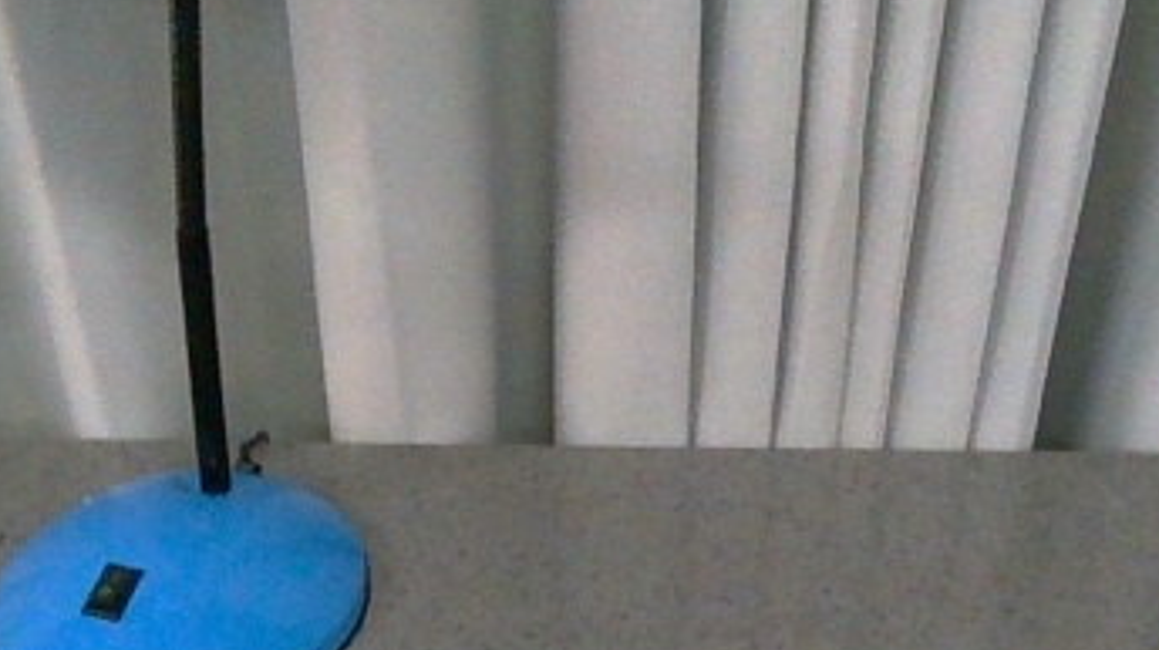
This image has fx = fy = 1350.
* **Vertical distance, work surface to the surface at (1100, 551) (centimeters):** 0
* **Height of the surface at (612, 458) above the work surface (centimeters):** 0
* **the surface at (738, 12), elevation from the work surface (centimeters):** 20
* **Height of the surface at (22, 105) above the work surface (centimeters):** 16
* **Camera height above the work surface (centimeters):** 32
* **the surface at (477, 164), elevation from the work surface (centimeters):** 13
